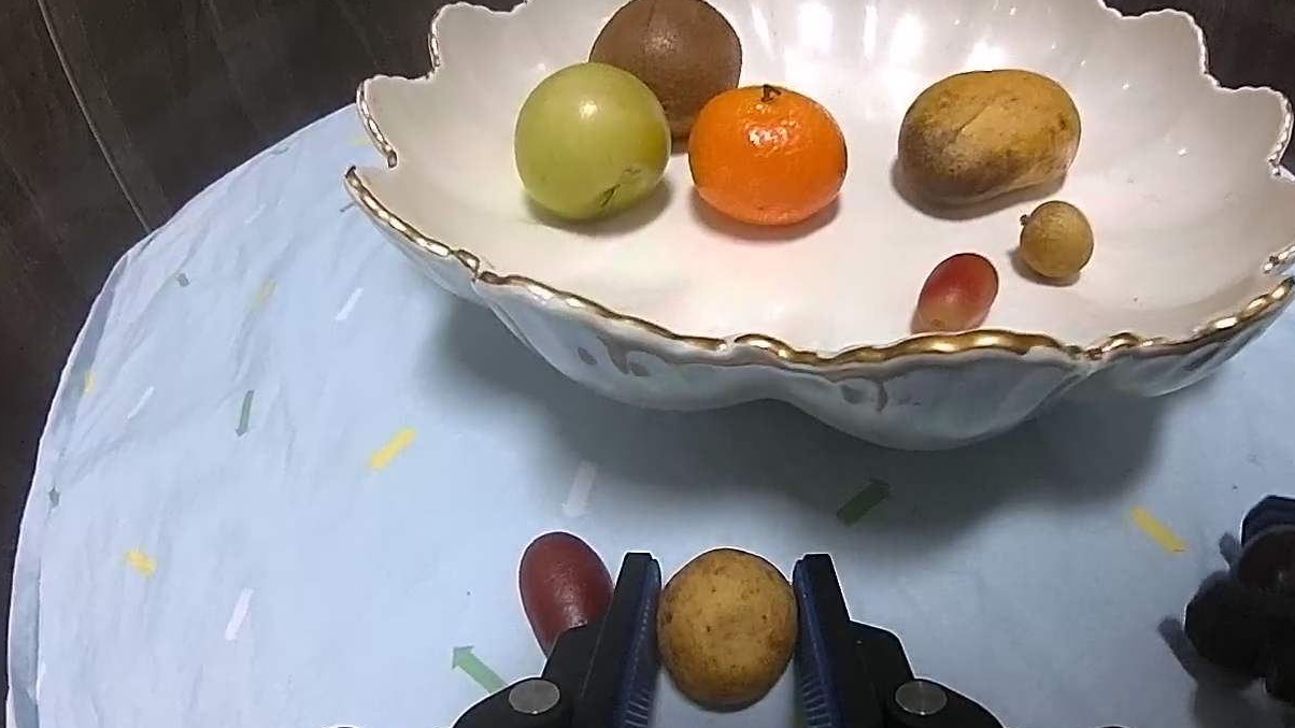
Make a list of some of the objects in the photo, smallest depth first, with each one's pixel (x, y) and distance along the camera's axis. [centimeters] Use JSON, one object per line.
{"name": "red grape", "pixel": [564, 585], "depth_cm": 11.9}
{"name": "red grape", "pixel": [961, 291], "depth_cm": 15.3}
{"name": "green round fruit", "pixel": [593, 140], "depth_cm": 17.0}

